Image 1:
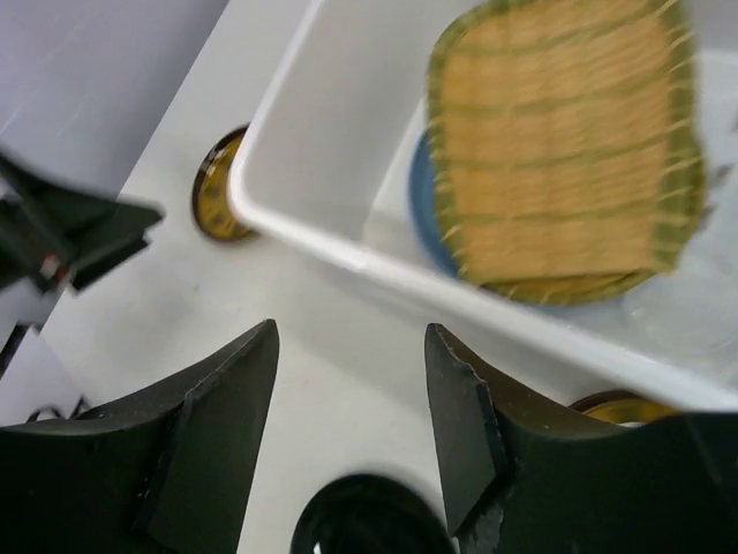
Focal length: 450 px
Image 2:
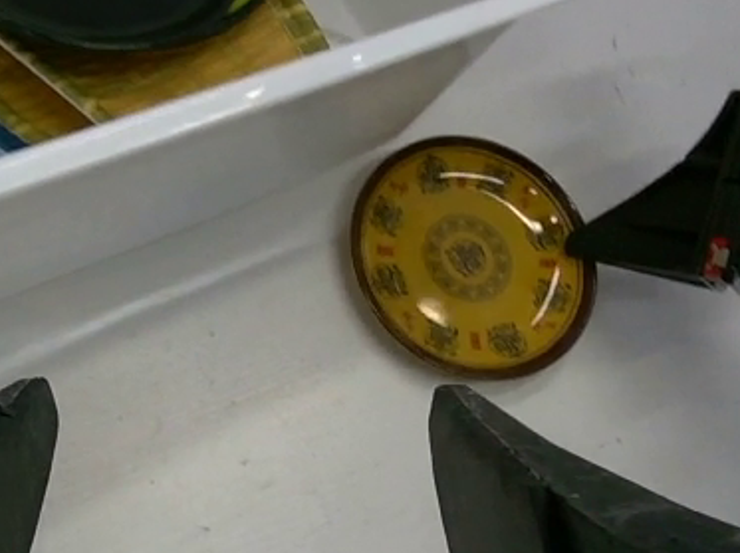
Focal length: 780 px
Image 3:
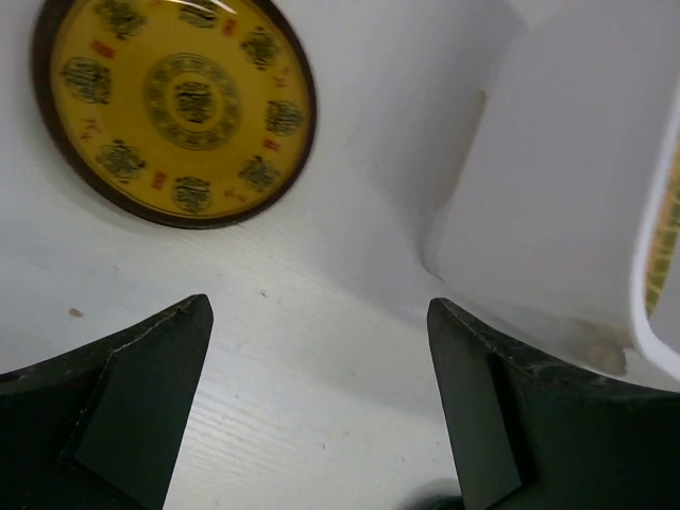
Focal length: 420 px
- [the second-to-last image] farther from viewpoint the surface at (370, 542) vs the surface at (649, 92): the surface at (649, 92)
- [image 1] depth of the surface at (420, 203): 35.5 centimeters
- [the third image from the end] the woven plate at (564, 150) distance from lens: 31.4 centimeters
